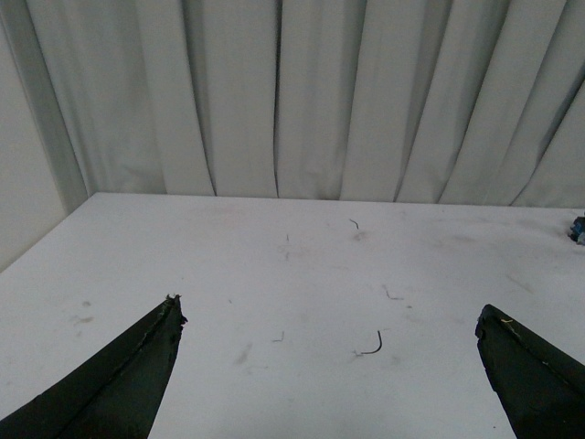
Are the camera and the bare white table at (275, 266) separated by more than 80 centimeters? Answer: nope
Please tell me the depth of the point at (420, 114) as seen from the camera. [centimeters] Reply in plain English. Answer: The z-distance from the camera to the point at (420, 114) is 60.3 centimeters.
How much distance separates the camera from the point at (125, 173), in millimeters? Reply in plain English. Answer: The camera is separated from the point at (125, 173) by 706 millimeters.
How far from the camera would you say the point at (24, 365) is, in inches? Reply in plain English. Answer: From the lens, the point at (24, 365) is about 15.1 inches away.
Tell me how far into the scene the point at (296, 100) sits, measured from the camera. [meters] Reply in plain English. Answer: The point at (296, 100) sits 0.595 meters from the camera.
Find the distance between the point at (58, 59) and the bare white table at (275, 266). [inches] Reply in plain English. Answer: The bare white table at (275, 266) lies at a distance from the point at (58, 59) of about 18.5 inches.
